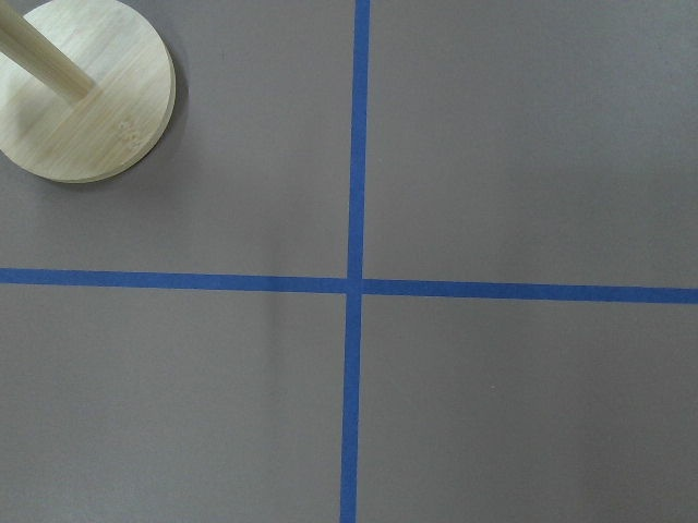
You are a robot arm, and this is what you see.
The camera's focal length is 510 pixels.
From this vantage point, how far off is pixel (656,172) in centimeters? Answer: Estimated at 33.1 centimeters.
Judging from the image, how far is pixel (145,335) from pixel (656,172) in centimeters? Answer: Around 35.0 centimeters.
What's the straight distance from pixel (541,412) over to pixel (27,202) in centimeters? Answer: I'd say 36.4 centimeters.
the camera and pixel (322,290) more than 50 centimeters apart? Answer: No.
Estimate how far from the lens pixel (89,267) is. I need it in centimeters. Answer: Somewhere near 33.5 centimeters.
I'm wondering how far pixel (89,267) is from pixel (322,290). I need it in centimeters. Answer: About 15.5 centimeters apart.
